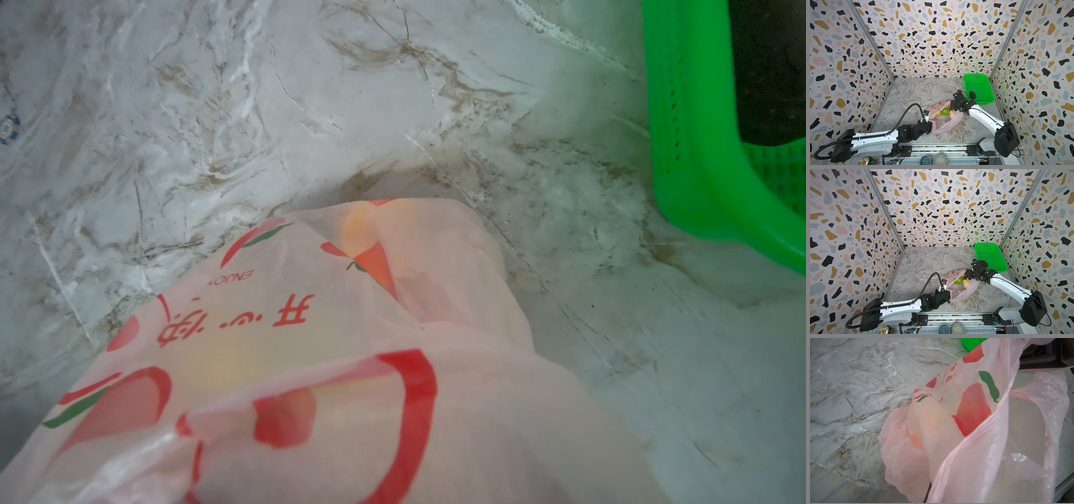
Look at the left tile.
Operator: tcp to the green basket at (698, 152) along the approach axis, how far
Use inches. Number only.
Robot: 2.5
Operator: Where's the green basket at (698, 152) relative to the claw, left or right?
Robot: right
